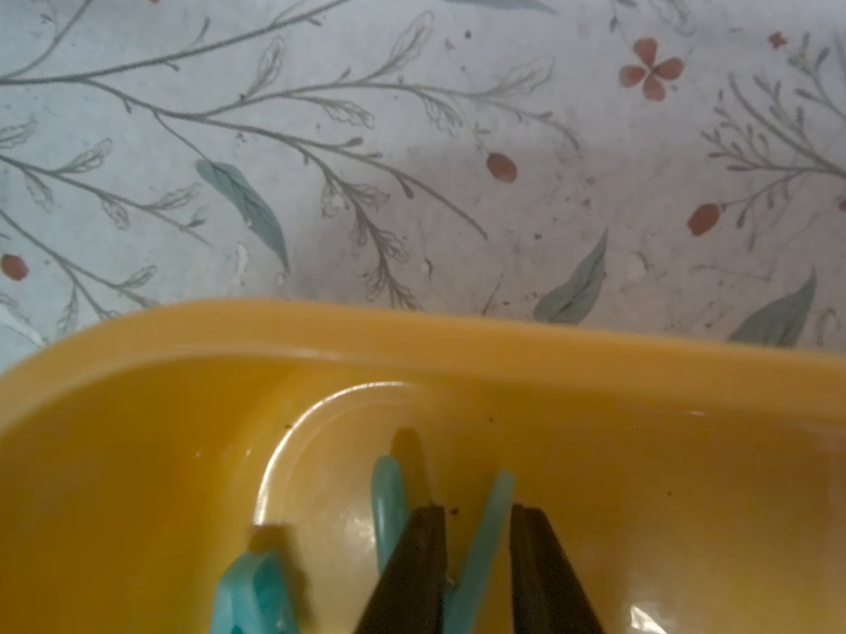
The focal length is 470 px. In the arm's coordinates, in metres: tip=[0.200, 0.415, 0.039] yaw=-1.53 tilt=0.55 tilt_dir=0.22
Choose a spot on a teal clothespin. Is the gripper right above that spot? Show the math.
Teal clothespin: pixel (483, 557)
Where the gripper would land: (484, 513)
Offset right in the image ≈ 0.001 m
Offset up in the image ≈ -0.008 m
Image right, in the arm's axes = (cos(yaw), sin(yaw)) = (cos(-1.53), sin(-1.53)) = (0.041, -0.999)
Image up, in the arm's axes = (-sin(yaw), cos(yaw)) = (0.999, 0.041)
Move = offset right × image right + offset up × image up = 0.001 × (0.041, -0.999) + (-0.008) × (0.999, 0.041) = (-0.008, -0.001) m
Goal = tip + move = (0.200, 0.415) + (-0.008, -0.001) = (0.192, 0.414) m
Distance to move = √((-0.008)² + (-0.001)²) = 0.008 m
Lined up (within 0.02 m)? 0.008 < 0.02, so yes
